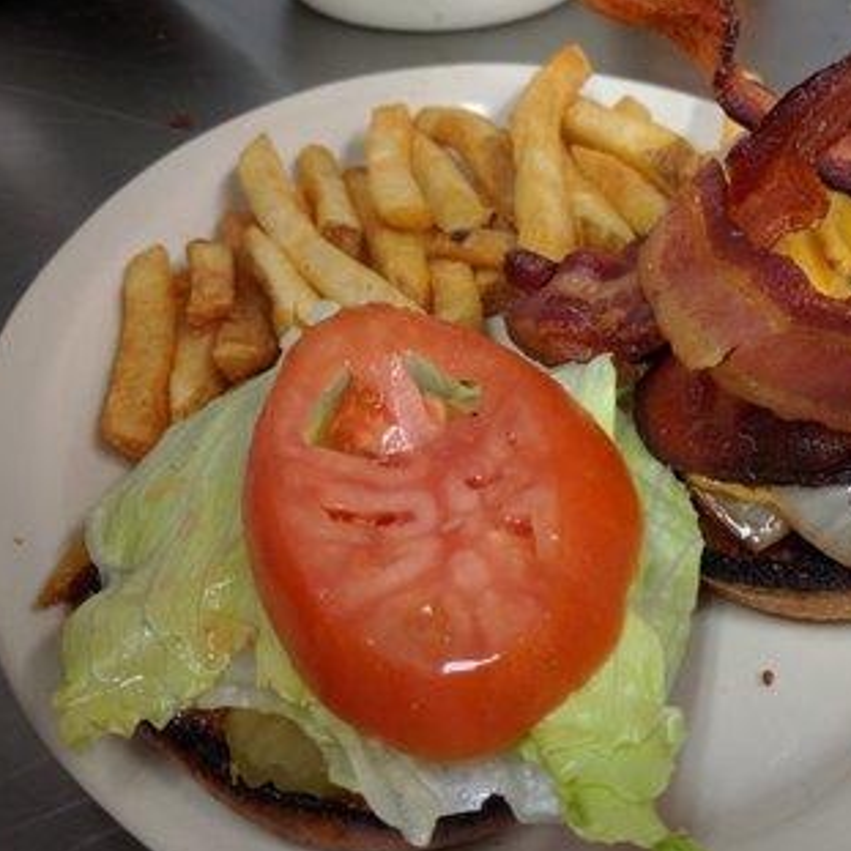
### Depth reading at the iceberg lettuce seen at column 236, row 655 (millimetres)?
about 424 millimetres

### the depth at the spot at column 627, row 272 (millimetres)?
about 494 millimetres

### What's the distance from my viewpoint to the spot at column 835, row 751 (millimetres)?
about 464 millimetres

